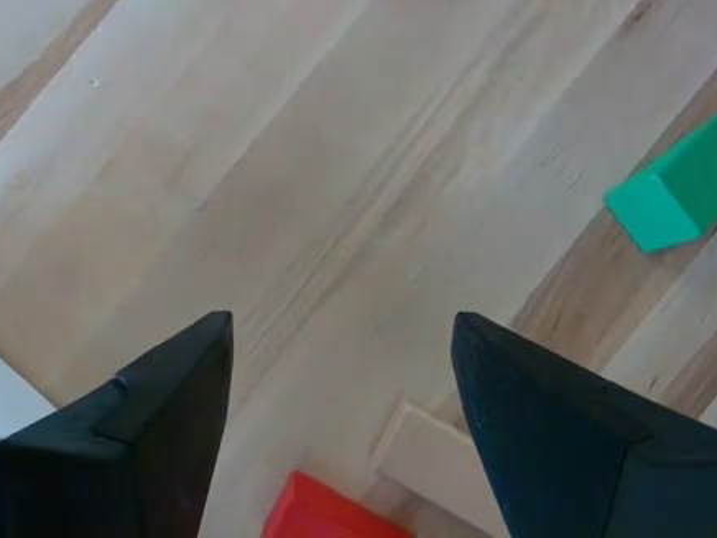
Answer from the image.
The gripper backs away from the wood block @ (425, 454) by moving to the left.
Sliding the green block @ (678, 194) over to the wood block @ (425, 454) would move it in the image in this vertical direction: down.
Looking at the image, the green block @ (678, 194) is positioned relative to the red block @ (316, 514) in this vertical direction: up.
Relative to the red block @ (316, 514), the wood block @ (425, 454) is on the right in the image.
